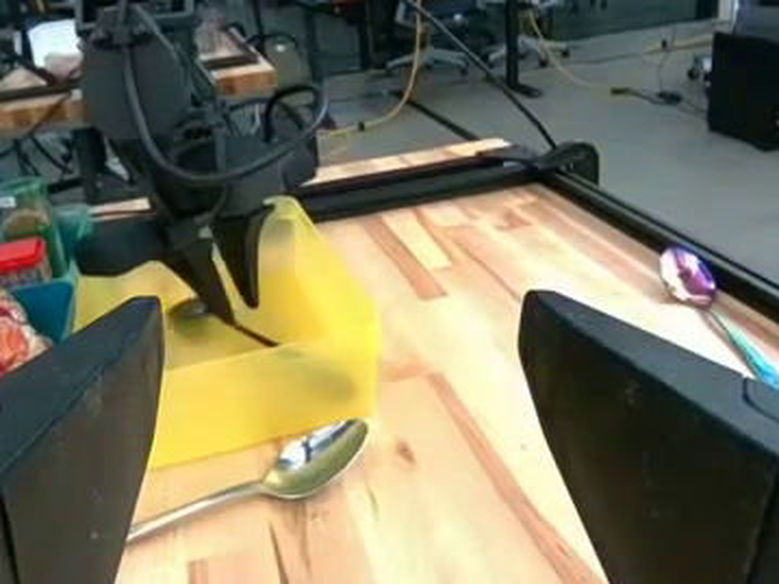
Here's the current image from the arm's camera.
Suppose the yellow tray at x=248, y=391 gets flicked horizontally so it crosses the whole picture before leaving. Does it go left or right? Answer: right
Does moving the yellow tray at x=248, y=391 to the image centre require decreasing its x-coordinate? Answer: no
